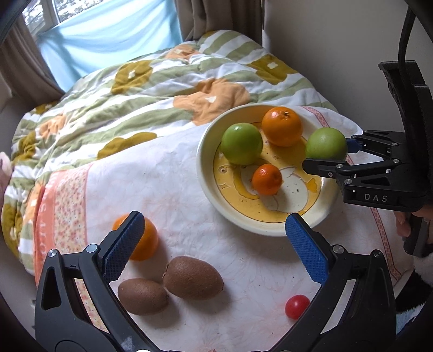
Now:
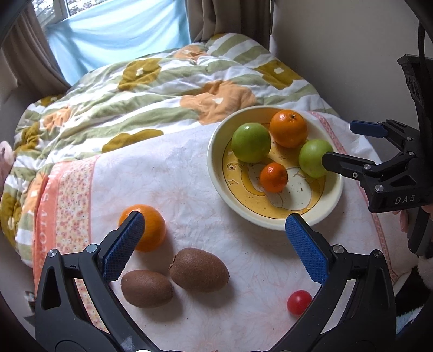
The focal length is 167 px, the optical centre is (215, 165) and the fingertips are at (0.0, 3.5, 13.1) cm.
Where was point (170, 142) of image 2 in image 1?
[161, 147]
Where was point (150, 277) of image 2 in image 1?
[144, 285]
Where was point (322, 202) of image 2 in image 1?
[320, 203]
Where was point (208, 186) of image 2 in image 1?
[200, 191]
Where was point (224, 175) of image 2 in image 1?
[215, 179]
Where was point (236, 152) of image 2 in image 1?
[226, 154]
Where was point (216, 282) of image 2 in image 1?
[209, 290]
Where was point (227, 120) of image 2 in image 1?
[217, 120]
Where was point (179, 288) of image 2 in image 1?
[173, 296]
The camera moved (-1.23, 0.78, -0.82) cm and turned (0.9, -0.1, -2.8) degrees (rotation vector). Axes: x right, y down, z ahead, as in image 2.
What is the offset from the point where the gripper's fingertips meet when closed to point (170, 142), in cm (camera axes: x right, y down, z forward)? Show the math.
Match in image 1: (161, 147)
Lens distortion: small
Corrected for the turn = (161, 147) rotated by (-0.9, 0.1, 2.8) degrees = (162, 147)
Disparity in x = 162 − 170 = -8 px, too small to triangulate
Depth ≈ 27.0 cm
Right of the camera ≈ -7.5 cm
Down from the camera ≈ -3.8 cm
Offset = (right, down, depth) − fingertips = (-7.5, -3.8, 27.0) − (0.0, 3.5, 13.1) = (-7.5, -7.3, 13.9) cm
Would closing now pinch that exact spot? no
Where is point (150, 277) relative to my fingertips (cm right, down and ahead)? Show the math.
Match in image 1: (144, 285)
Lens distortion: too large to triangulate
Depth ≈ 13.9 cm
Right of the camera ≈ -7.1 cm
Down from the camera ≈ 12.0 cm
Offset = (right, down, depth) − fingertips = (-7.1, 12.0, 13.9) − (0.0, 3.5, 13.1) = (-7.1, 8.5, 0.8) cm
Would closing now pinch that exact spot? no
